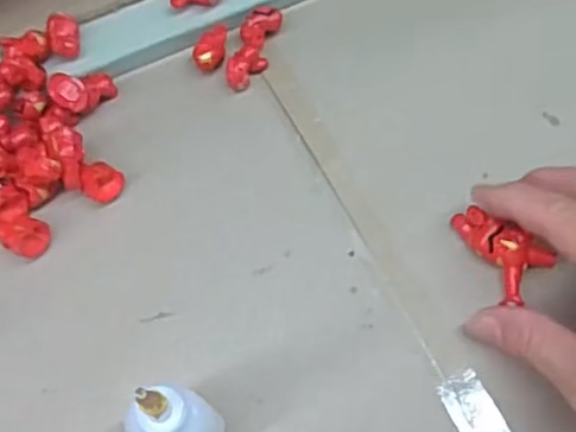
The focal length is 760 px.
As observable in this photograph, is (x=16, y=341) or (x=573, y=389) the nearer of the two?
(x=573, y=389)

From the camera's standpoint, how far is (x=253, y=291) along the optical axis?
31.6cm

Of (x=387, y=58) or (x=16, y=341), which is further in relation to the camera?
(x=387, y=58)

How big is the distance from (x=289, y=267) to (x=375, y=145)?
0.225 ft

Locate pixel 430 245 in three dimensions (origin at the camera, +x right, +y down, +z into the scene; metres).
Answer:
(0.060, 0.012, 0.322)

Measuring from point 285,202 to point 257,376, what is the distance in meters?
0.078

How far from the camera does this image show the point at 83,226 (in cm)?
32.5

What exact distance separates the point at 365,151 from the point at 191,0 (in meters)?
0.105

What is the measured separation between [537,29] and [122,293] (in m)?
0.230

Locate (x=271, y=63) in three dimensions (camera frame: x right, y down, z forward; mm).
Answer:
(-8, -71, 359)

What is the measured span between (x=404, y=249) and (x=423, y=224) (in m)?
0.014

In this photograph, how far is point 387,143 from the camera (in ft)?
1.119

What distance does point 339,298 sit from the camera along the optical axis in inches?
12.36

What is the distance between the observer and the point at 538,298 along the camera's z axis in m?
0.309

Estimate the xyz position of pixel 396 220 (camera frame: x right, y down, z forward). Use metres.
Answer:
(0.046, 0.002, 0.327)

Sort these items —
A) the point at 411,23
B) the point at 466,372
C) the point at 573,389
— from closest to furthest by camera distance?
the point at 573,389, the point at 466,372, the point at 411,23

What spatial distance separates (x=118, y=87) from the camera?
352mm

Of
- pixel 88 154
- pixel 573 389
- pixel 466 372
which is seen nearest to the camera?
pixel 573 389

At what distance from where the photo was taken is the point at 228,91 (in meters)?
0.353

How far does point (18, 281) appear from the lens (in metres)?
0.316

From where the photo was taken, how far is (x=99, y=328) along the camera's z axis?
0.307 metres

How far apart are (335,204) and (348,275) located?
33mm

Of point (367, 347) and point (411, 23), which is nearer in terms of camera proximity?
point (367, 347)
